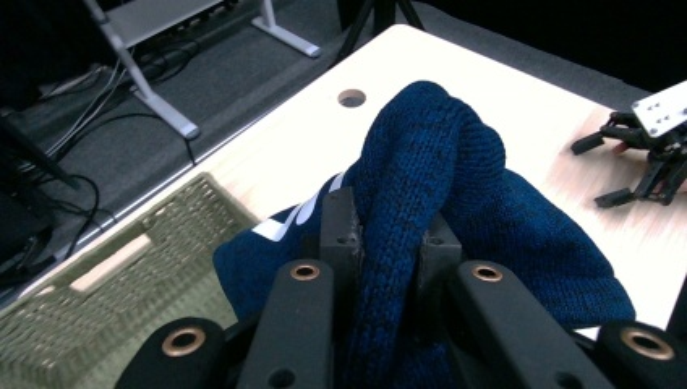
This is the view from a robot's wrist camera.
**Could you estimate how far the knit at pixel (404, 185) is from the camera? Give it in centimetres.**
8.5

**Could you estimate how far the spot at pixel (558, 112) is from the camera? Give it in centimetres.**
58.1

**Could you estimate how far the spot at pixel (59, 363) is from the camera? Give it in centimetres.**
38.2

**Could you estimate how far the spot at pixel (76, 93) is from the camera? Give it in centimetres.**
174.1

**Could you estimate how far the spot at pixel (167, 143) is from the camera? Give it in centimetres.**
153.2

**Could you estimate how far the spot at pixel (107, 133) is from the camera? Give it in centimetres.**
158.3

